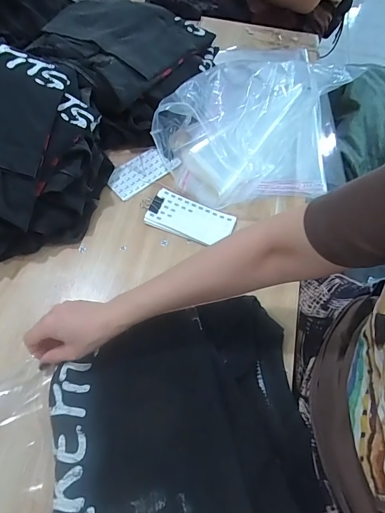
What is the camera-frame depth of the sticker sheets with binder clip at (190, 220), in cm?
57.5
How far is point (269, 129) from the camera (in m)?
0.57
